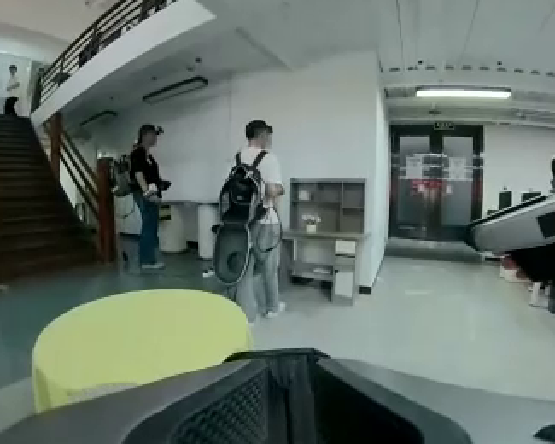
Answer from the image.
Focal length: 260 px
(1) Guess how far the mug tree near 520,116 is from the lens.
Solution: Not in view
